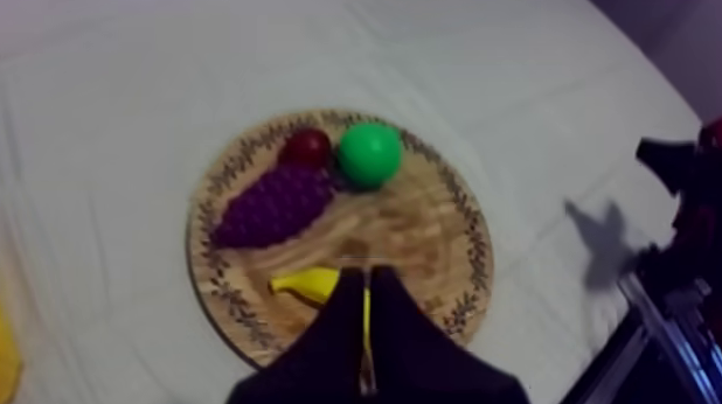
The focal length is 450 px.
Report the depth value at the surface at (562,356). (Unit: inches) 18.4in
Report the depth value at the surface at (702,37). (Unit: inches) 39.6in
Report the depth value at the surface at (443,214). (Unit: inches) 20.6in
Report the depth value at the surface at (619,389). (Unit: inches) 18.1in
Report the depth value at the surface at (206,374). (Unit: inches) 14.5in
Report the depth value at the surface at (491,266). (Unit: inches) 19.2in
